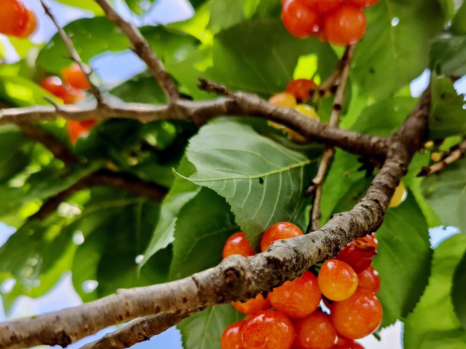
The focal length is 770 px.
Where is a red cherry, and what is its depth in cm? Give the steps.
Pixel: (357, 314)
Edges: (335, 327), (379, 302)
Size in the image = sqrt((379 - 335)^2 + (327 - 302)^2) = 51 px
Physical size ≈ 1.7 cm
Depth = focal length * physical size / size in the image = 770 * 1.7 / 51 = 25.7 cm
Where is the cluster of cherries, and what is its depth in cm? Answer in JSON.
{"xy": [304, 324], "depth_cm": 25.3}
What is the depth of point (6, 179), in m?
0.44
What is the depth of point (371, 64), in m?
0.39
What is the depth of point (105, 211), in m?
0.45
